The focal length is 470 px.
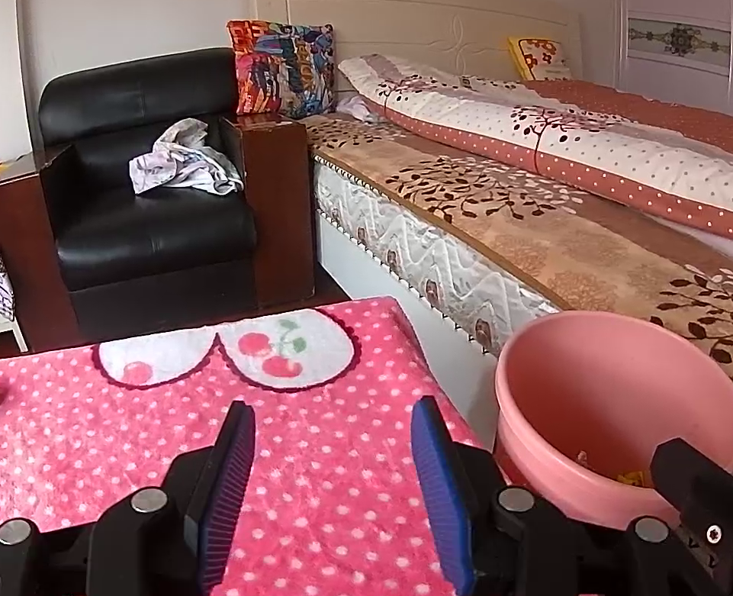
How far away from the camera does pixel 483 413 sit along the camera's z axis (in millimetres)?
774

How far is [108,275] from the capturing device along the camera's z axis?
1098 millimetres

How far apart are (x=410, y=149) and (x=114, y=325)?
924mm

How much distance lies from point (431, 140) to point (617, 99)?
3.357 feet

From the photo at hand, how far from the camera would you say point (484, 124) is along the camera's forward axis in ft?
3.202

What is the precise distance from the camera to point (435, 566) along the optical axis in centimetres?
23.6

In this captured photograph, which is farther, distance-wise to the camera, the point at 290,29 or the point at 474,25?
the point at 474,25

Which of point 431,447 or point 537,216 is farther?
point 537,216

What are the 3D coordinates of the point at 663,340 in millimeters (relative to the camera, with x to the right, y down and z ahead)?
(284, 41, 382)

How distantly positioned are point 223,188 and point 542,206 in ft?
2.856

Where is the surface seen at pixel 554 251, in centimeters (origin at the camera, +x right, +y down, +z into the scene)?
(25.5, -6.2, 59.7)

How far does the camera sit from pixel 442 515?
0.287 feet

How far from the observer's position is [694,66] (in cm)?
199.4

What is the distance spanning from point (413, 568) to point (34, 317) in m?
1.274

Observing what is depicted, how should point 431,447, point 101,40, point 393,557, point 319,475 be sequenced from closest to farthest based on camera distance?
point 431,447, point 393,557, point 319,475, point 101,40

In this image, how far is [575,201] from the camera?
2.412ft

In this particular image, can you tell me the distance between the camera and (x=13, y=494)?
248 millimetres

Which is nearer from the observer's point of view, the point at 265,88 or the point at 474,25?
the point at 265,88

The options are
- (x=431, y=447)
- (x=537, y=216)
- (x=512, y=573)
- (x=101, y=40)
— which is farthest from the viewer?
(x=101, y=40)

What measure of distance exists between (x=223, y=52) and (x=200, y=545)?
1.766m

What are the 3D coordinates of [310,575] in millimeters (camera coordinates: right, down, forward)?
(-29, 157, 232)

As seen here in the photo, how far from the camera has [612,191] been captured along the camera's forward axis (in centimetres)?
70.4

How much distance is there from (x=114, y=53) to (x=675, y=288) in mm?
1852
